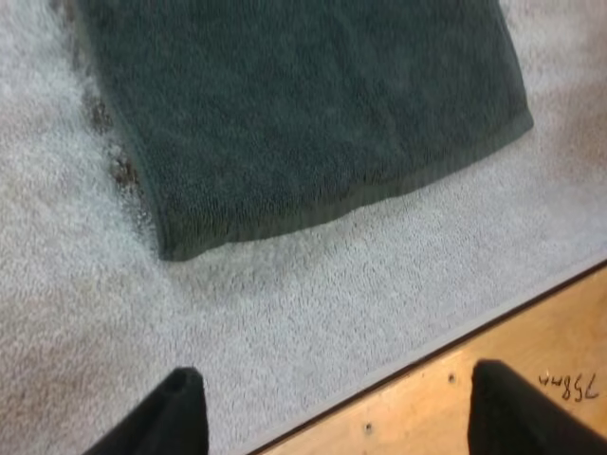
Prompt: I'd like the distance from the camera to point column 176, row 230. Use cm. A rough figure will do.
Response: about 26 centimetres

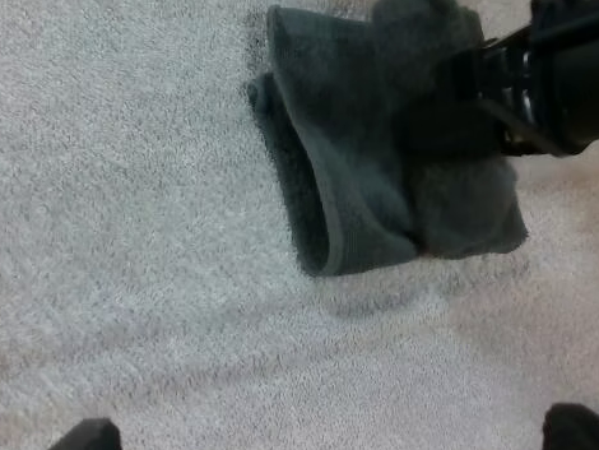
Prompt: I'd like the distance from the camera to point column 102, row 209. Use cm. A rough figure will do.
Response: about 36 centimetres

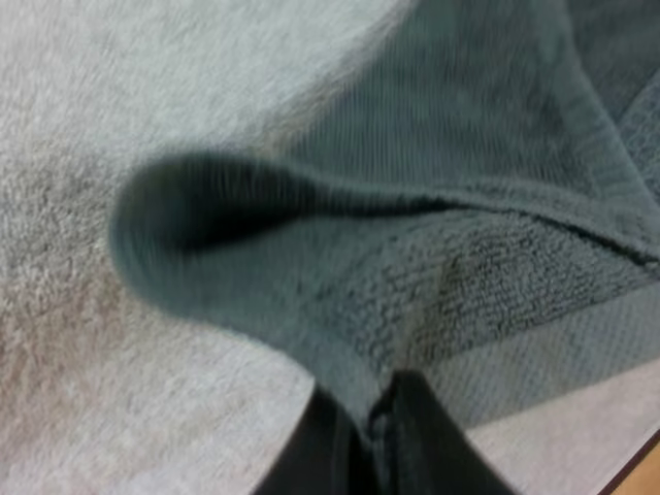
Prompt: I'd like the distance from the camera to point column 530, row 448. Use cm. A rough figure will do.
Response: about 34 centimetres

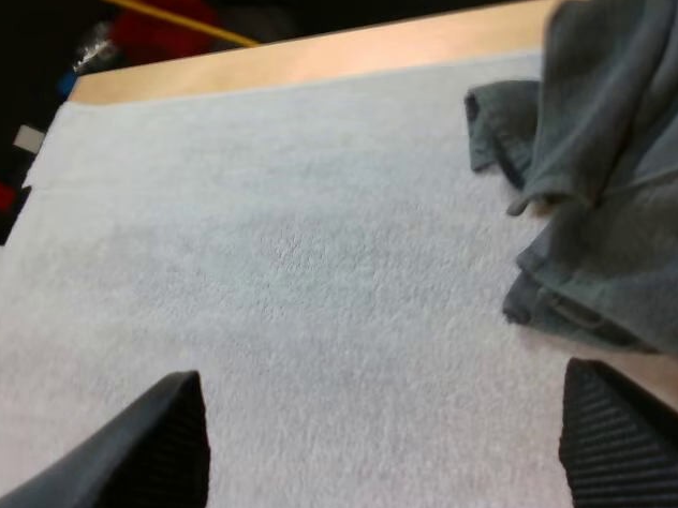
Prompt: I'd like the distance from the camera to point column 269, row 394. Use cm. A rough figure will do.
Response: about 46 centimetres

